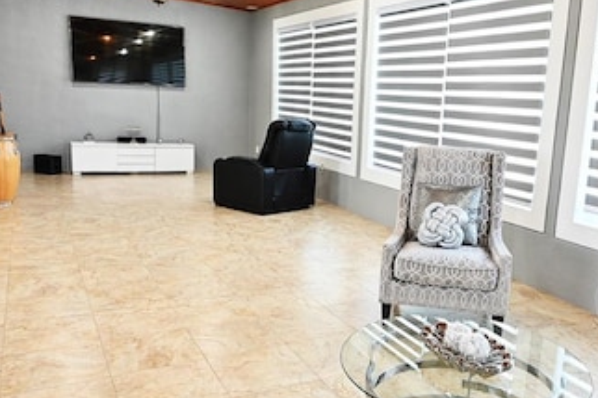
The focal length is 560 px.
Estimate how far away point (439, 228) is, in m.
3.38
